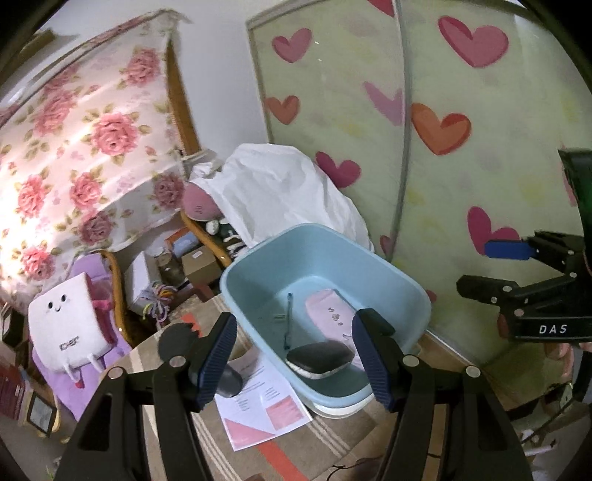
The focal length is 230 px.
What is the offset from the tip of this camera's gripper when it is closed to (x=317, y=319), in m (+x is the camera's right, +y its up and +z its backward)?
(0.052, -0.094, -0.315)

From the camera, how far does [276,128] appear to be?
1053 mm

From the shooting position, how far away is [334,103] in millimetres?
700

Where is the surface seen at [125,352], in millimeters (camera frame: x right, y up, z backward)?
(-567, -329, -569)

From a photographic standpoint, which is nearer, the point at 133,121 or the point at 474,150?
the point at 474,150

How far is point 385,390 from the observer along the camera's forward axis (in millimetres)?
65

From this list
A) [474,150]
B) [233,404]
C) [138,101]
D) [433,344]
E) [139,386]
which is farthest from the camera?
[433,344]

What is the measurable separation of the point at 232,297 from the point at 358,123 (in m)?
0.70

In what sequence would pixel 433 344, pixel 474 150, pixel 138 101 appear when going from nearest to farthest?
pixel 474 150 → pixel 138 101 → pixel 433 344

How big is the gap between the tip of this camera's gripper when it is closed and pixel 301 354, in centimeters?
19.2

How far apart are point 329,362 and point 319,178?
759 mm

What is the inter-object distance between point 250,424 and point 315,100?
3.421 feet

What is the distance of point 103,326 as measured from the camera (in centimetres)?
53.6

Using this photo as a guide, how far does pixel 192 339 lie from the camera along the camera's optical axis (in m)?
0.27

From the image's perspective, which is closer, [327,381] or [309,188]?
[327,381]

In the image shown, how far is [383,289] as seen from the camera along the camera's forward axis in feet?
1.34

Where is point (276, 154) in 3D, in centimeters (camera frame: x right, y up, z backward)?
(-6.4, 43.1, -89.6)

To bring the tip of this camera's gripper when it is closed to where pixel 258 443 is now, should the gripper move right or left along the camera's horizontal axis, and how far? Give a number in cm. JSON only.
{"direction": "left", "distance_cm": 6.2}

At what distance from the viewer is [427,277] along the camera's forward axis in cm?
85.1

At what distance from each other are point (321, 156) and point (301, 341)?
794 mm

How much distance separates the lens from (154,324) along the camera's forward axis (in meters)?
0.78

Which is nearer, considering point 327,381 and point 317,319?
point 327,381

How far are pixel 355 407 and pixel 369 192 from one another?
0.75 metres

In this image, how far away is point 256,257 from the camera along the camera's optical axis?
46.1 cm

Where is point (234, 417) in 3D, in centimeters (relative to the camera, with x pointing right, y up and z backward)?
(-11.2, -31.2, -35.0)

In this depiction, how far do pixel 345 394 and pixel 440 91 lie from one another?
787 millimetres

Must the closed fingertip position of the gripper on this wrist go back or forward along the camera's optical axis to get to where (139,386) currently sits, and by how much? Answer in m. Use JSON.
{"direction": "back", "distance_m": 0.069}
